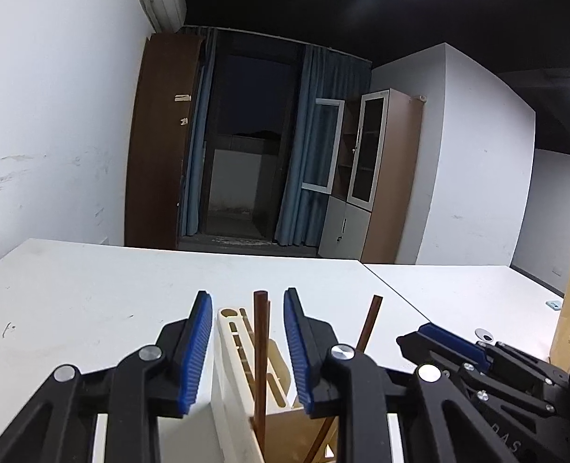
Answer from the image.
point 288,192-point 64,247 closer to camera	Point 64,247.
depth reading for point 178,64	1.86 m.
range to point 343,197	2.81 m.
